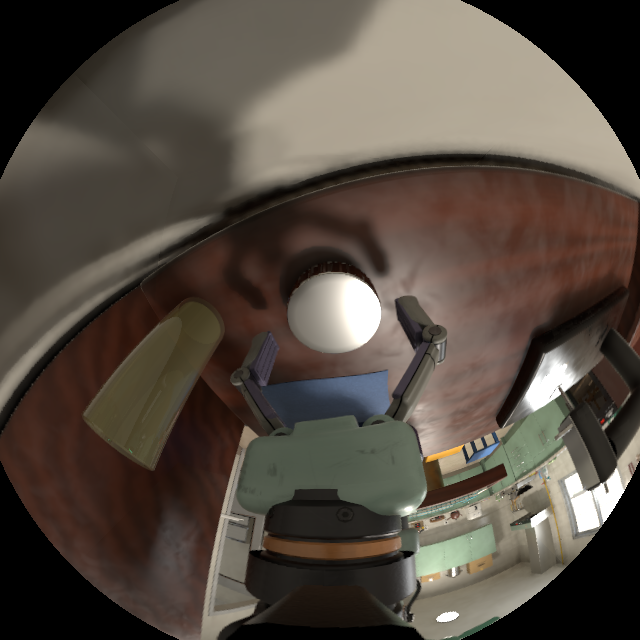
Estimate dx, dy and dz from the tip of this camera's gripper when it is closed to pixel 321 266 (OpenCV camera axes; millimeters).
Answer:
(-7, -41, 8)

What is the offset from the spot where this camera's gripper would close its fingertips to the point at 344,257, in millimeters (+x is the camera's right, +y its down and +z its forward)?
(9, -48, 9)

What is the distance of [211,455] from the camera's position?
24.1cm

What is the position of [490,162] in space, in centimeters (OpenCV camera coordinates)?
(22.5, -20.7, 15.5)

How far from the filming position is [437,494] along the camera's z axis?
0.822m

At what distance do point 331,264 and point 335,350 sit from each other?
0.203 feet

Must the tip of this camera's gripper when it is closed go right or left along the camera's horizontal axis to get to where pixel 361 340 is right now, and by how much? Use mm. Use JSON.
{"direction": "right", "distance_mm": 21}

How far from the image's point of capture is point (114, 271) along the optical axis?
0.081 meters

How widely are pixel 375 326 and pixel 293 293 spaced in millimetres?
59

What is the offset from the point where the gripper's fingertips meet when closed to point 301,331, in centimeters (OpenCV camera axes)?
(-2.1, 0.3, 1.7)

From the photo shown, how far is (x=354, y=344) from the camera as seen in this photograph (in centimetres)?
15.0

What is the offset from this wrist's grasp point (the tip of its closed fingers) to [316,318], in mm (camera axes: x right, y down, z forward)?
(-10, -6, 10)

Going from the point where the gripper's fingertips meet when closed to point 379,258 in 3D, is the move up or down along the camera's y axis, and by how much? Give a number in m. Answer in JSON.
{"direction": "up", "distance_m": 0.048}

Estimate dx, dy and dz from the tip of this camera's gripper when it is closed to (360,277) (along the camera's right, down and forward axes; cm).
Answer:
(1.7, -3.2, -0.2)

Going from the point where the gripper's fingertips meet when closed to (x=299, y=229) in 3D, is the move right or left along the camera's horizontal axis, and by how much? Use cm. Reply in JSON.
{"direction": "left", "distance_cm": 2.2}

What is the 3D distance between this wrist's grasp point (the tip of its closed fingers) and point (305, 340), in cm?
2.9

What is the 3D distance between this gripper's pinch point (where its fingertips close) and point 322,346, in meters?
0.027

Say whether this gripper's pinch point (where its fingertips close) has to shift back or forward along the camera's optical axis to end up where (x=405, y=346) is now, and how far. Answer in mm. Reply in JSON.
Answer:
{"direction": "forward", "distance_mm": 48}

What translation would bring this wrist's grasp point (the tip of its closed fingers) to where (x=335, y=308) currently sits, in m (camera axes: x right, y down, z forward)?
(0.002, -0.013, 0.006)

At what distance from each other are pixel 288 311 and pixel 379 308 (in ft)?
0.196
